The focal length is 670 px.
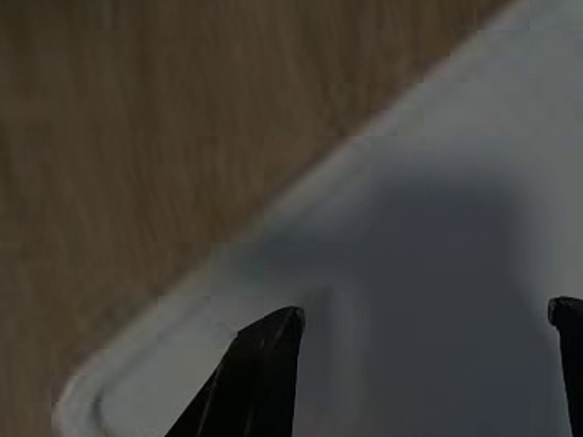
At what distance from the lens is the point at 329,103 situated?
292 millimetres

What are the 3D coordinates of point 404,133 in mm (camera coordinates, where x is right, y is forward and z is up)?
(50, 294, 38)

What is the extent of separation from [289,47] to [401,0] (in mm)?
60

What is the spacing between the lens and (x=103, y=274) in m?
0.265

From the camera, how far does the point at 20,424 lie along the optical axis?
0.251m

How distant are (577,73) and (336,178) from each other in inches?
5.60

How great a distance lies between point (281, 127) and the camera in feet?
0.941

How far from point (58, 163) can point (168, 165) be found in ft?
0.132

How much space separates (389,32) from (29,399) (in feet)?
0.687

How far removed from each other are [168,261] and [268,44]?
10.1 centimetres

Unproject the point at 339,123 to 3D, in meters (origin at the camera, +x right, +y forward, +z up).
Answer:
(0.021, 0.292, 0.041)

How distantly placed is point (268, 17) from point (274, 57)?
0.70 inches

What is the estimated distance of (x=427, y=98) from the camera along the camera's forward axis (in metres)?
0.301

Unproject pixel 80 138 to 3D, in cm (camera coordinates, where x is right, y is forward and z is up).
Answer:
(-8.0, 27.1, 3.1)

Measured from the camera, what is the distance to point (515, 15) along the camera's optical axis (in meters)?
0.321

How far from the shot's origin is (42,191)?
266mm

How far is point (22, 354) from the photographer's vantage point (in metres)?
0.255

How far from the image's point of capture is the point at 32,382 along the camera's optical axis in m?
0.254
